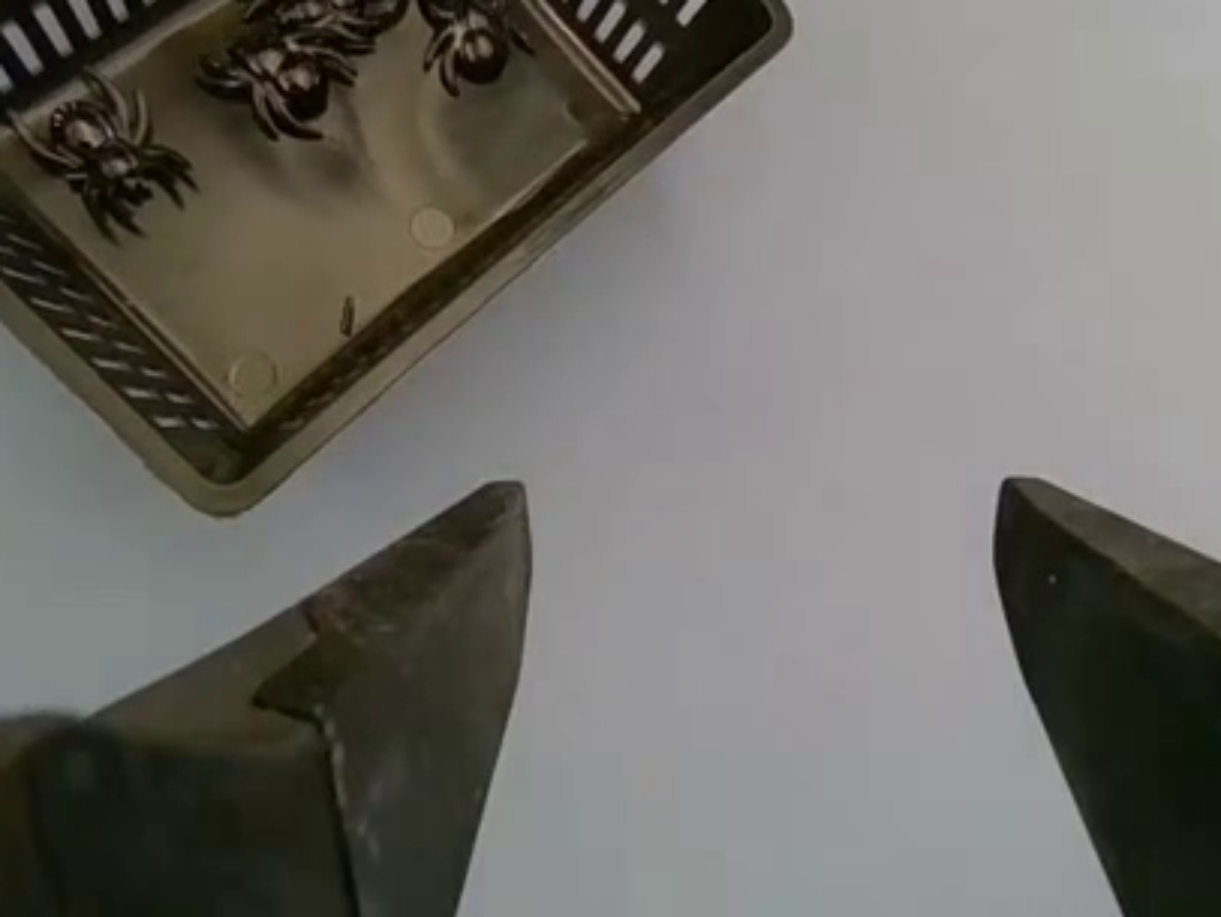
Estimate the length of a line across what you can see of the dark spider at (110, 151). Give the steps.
Actual span ≈ 2.1 cm
Edges: (66, 183), (149, 123)
Span in the image = √((149 - 66)² + (183 - 123)²) = 102 px
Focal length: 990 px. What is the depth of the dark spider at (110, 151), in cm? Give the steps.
Depth = focal length × actual span / span in the image = 990 × 2.1 / 102 = 20.4 cm
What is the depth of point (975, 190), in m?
0.292
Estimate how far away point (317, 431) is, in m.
0.165
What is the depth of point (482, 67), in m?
0.242
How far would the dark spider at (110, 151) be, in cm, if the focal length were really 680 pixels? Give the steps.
Depth = focal length × actual span / span in the image = 680 × 2.1 / 102 = 14.0 cm
